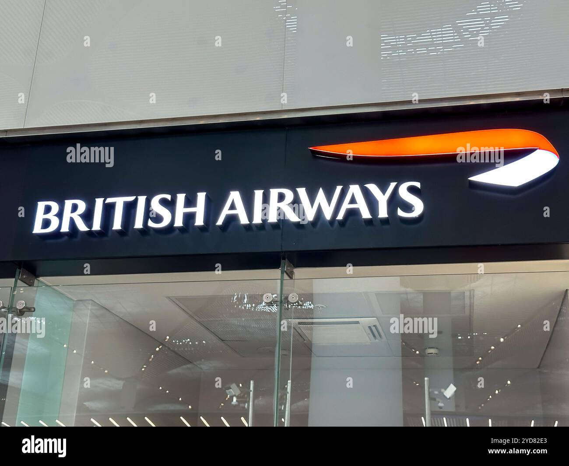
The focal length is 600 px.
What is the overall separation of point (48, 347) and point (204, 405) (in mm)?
1221

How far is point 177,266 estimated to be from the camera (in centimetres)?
427

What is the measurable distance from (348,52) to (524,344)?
2385 mm

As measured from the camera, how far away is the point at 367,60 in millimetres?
4383

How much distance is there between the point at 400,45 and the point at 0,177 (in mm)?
3205

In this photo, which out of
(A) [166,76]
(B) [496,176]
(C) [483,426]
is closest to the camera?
(C) [483,426]

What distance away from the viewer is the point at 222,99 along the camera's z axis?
448cm

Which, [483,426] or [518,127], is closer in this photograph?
[483,426]

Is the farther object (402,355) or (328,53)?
(328,53)

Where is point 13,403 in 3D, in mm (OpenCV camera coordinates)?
(-1761, 1106, 3922)

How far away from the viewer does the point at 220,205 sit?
13.8 ft

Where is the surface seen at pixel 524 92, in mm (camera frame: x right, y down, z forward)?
(1615, -950, 4070)

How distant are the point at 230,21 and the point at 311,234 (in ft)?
6.20

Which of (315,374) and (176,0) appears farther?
(176,0)

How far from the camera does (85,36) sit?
16.2ft

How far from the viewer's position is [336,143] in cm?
426

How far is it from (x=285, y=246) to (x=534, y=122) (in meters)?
1.86

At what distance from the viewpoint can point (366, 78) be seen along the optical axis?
14.2 feet

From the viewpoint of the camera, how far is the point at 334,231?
3.98 m

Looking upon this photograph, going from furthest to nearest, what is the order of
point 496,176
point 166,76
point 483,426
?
1. point 166,76
2. point 496,176
3. point 483,426

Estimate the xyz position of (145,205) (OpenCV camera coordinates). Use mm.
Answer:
(-996, -194, 4312)

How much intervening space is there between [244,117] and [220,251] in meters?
1.03

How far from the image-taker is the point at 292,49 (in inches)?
178
